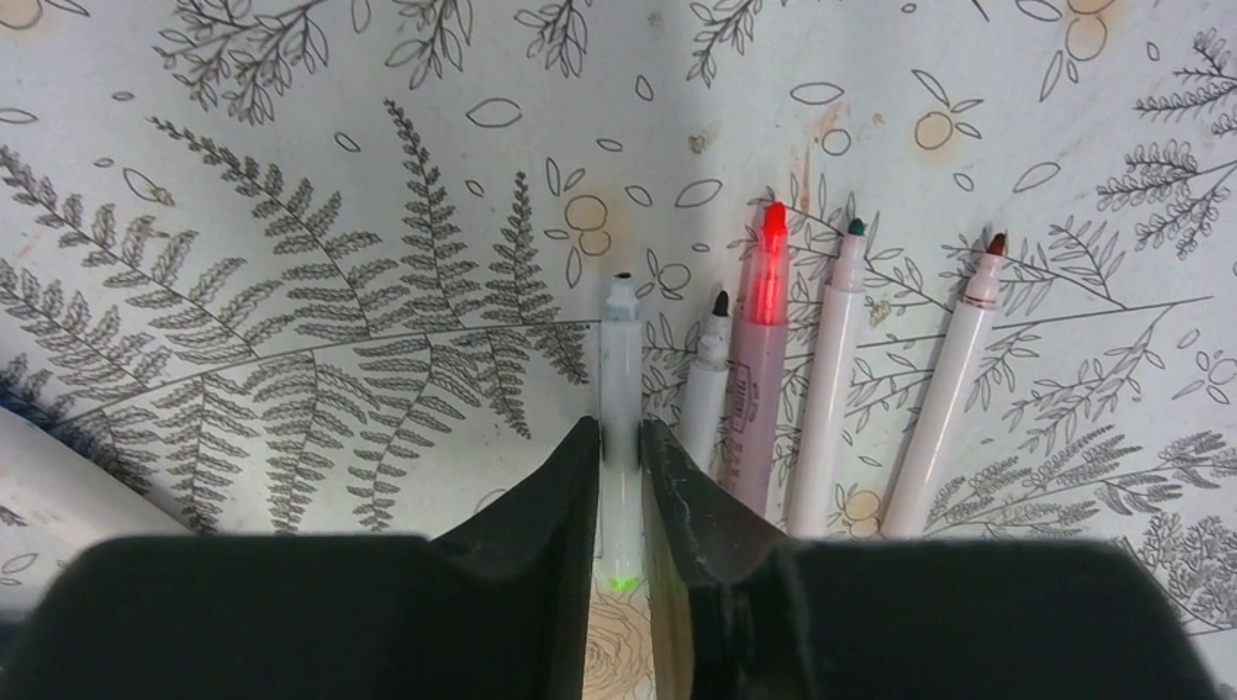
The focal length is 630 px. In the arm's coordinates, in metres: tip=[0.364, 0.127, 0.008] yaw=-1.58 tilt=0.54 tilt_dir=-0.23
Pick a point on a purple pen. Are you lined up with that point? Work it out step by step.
Purple pen: pixel (762, 320)
Spot straight below the gripper: (620, 432)
Error right in the image ≈ 0.032 m
Error up in the image ≈ 0.028 m
Image right, in the arm's axes = (cos(yaw), sin(yaw)) = (cos(-1.58), sin(-1.58)) = (-0.009, -1.000)
Image up, in the arm's axes = (-sin(yaw), cos(yaw)) = (1.000, -0.009)
Move = error right × image right + error up × image up = 0.032 × (-0.009, -1.000) + 0.028 × (1.000, -0.009) = (0.028, -0.032) m
Target = tip + move = (0.364, 0.127) + (0.028, -0.032) = (0.392, 0.095) m
Length of the move = √(0.028² + (-0.032)²) = 0.043 m
Lined up (within 0.02 m)? 0.043 ≥ 0.02, so no
